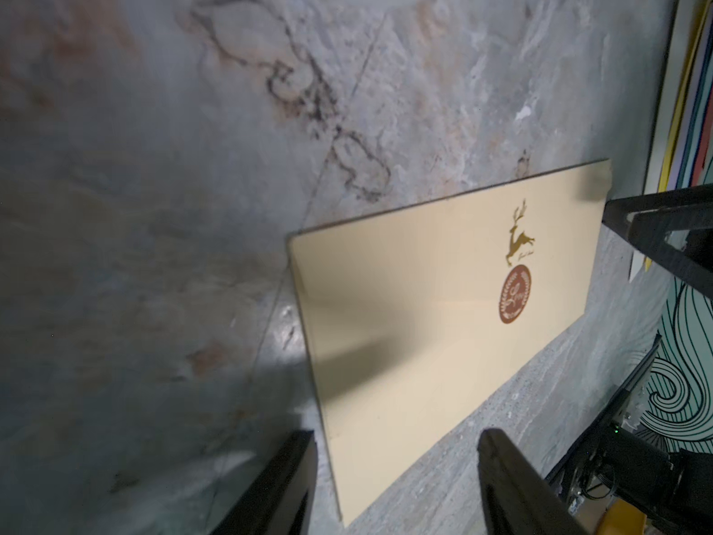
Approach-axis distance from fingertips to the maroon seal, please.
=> 8.1 cm
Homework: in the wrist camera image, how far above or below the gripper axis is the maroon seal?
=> Up: 0.7 cm
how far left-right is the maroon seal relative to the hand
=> Right: 6.6 cm
